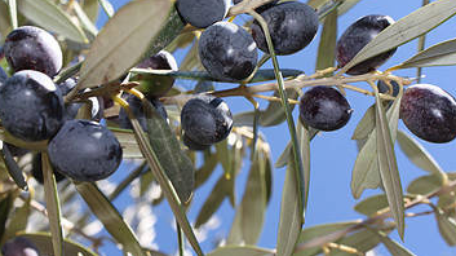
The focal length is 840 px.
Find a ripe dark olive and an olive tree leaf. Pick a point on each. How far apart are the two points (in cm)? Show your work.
Ripe dark olive: at (84, 150), depth ≈ 22.3 cm
Olive tree leaf: at (416, 23), depth ≈ 24.2 cm
Offset across the image ≈ 9.9 cm
Depth offset = 24.2 - 22.3 = 1.9 cm
Total distance = √(offset across the image² + depth offset²) = √(9.9² + 1.9²) = 10.1 cm
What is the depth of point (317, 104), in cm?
25.4
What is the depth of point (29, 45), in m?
0.237
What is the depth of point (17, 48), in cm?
23.7
